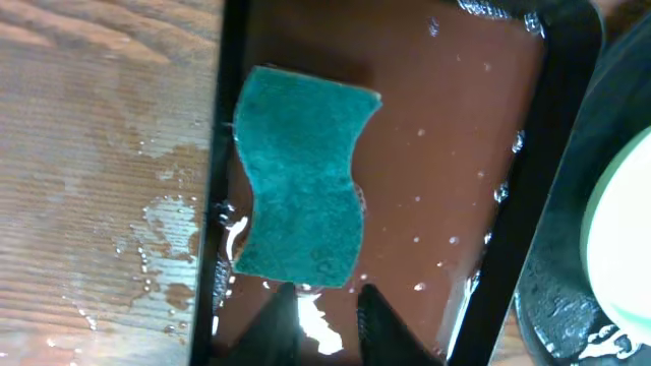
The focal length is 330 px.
Prompt: Say how far the tool tip is from the dark-brown rectangular tray at (437, 153). Tell me briefly.
Response: Estimated at 144 mm.

Prompt: How far away from the fingertips is the green sponge at (304, 188)? Answer in a sentence.
Response: The gap is 92 mm.

